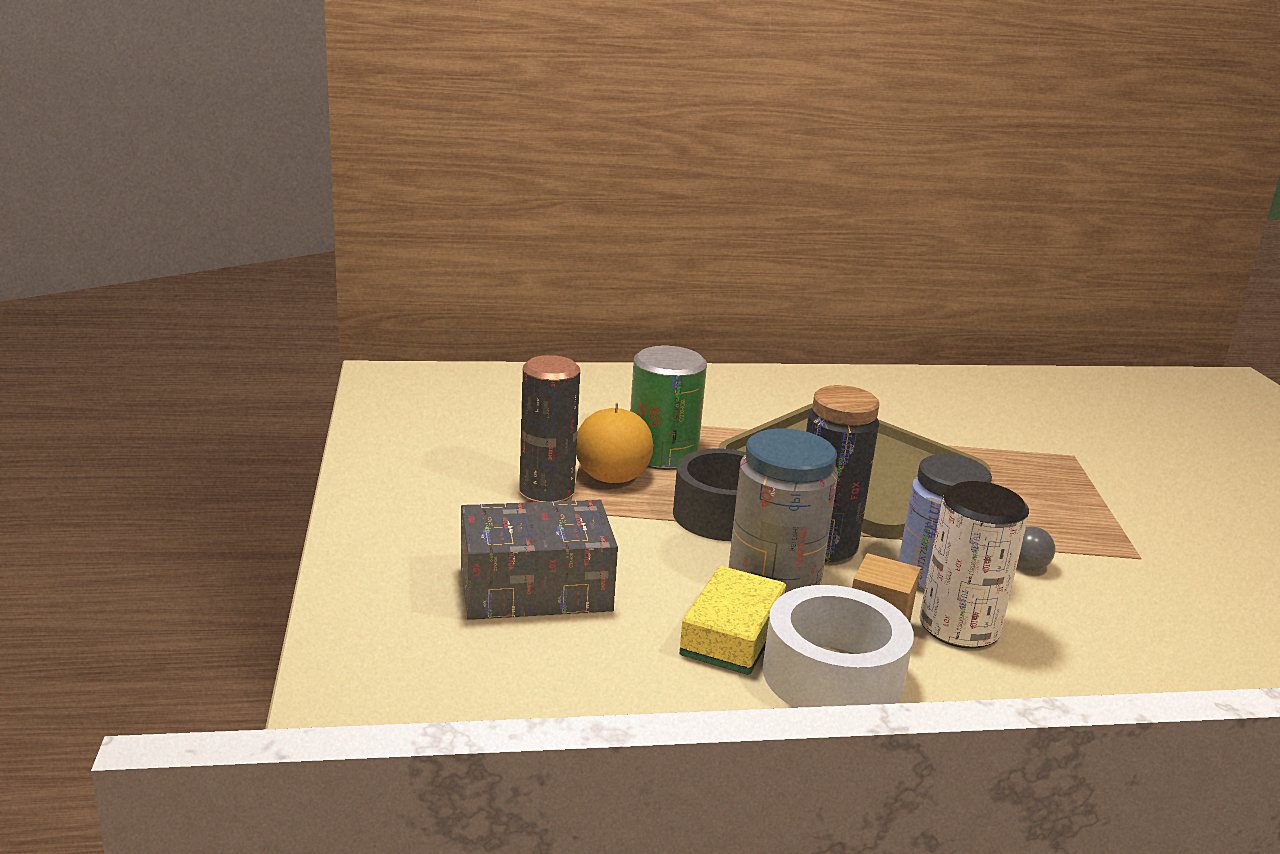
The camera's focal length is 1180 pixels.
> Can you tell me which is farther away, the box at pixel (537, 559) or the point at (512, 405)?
The point at (512, 405).
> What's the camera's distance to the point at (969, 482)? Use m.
About 0.950 m.
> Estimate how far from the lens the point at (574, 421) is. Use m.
About 1.096 m.
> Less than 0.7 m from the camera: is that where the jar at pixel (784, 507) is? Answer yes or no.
No.
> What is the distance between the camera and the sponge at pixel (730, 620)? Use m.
About 0.904 m.
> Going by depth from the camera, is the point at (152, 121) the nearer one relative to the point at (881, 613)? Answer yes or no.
No.
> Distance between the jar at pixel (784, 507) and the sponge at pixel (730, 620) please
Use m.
About 0.108 m.
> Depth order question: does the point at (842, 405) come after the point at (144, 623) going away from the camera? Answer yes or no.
No.
